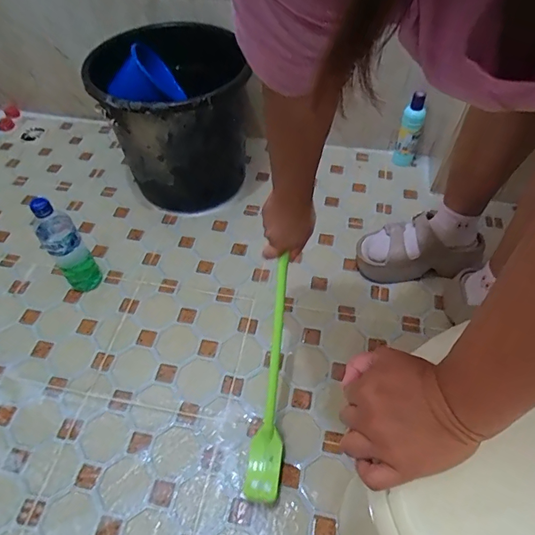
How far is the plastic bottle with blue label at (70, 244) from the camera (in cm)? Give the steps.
Opposite edges: (35, 197), (90, 290)
True size ≈ 20.7 cm
Size in the image = sqrt((90 - 35)^2 + (290 - 197)^2) = 108 px
Focal length ≈ 420 px
Distance = focal length * true size / size in the image = 420 * 20.7 / 108 = 80.5 cm
